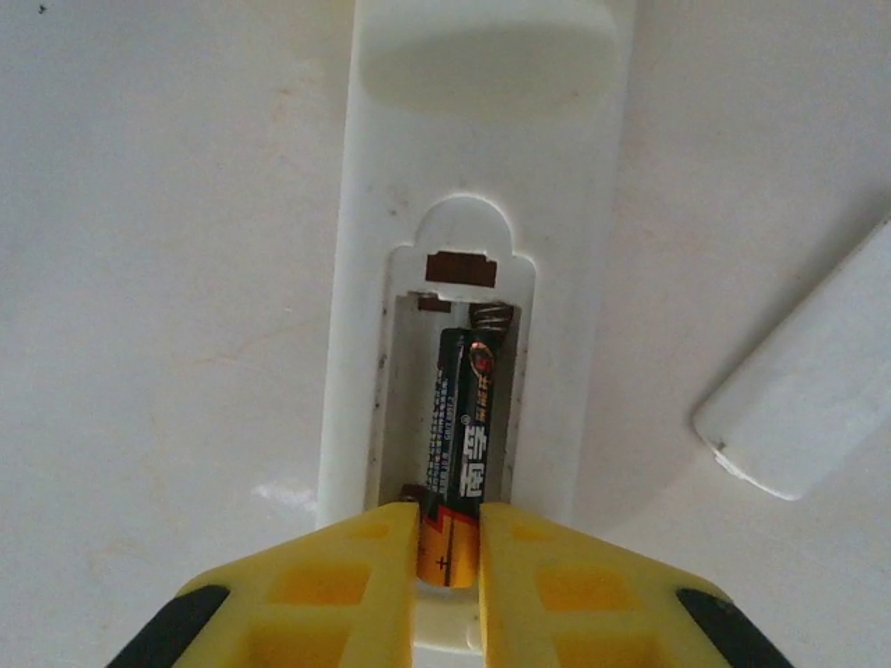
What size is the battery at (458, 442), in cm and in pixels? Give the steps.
True size ≈ 4.4 cm
Endpoints: (445, 587), (469, 329)
Size in the image = √((469 − 445)² + (587 − 329)²) = 259 px
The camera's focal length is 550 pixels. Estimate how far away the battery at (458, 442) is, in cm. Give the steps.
Depth = focal length × true size ÷ size in the image = 550 × 4.4 ÷ 259 = 9.3 cm
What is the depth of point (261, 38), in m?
0.11
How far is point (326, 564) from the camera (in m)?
0.07
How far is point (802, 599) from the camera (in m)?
0.11
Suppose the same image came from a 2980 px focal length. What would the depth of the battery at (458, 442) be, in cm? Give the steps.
Depth = focal length × true size ÷ size in the image = 2980 × 4.4 ÷ 259 = 50.6 cm
